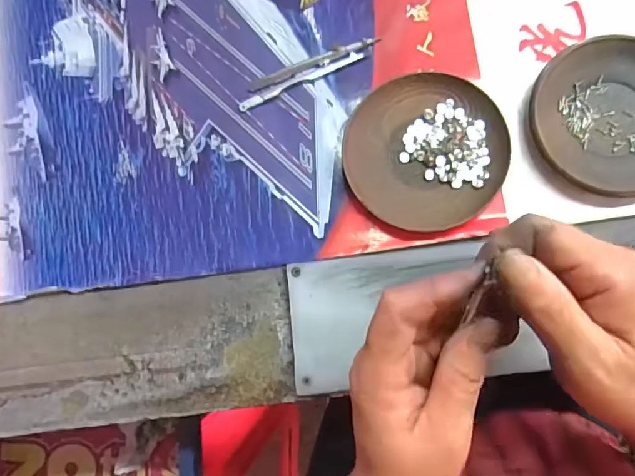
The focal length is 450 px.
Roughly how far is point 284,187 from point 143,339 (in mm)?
159

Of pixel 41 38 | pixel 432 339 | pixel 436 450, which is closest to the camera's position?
pixel 436 450

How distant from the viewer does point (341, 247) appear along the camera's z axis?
33.7 cm

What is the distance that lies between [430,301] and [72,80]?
1.142ft

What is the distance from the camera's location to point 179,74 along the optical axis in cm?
37.1

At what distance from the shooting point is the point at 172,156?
362 millimetres

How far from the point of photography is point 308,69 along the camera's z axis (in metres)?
0.35

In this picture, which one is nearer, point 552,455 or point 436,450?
point 436,450

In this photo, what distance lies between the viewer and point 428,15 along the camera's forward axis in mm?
355

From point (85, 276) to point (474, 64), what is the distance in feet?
1.13

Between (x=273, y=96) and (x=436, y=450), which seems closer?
(x=436, y=450)

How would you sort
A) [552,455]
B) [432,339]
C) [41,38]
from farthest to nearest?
[41,38], [552,455], [432,339]

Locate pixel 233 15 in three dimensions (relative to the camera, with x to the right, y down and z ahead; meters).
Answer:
(-0.069, -0.181, 0.370)

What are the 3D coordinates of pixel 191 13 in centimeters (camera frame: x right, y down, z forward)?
(-10.4, -18.6, 37.5)

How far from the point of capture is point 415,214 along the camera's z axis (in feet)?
1.07

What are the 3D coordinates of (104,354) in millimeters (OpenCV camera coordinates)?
(-164, 90, 351)

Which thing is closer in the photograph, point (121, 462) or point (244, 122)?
point (244, 122)

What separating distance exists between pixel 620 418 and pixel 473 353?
63 millimetres

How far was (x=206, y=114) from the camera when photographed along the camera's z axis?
14.27 inches

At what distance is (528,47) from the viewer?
34.3cm

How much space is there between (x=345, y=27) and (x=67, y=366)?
13.52 inches

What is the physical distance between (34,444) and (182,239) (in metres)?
0.36

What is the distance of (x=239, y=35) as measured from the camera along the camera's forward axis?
0.37 meters
